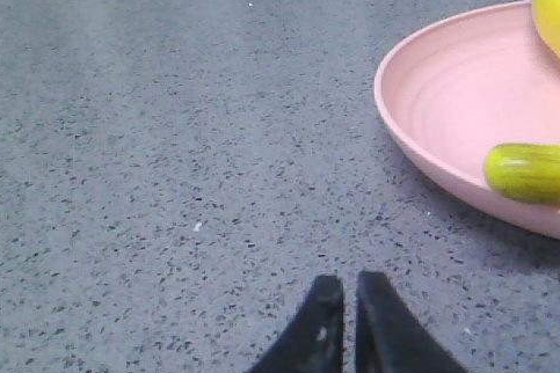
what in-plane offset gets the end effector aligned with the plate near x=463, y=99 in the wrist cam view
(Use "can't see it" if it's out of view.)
Right by 2.4 inches, up by 0.4 inches.

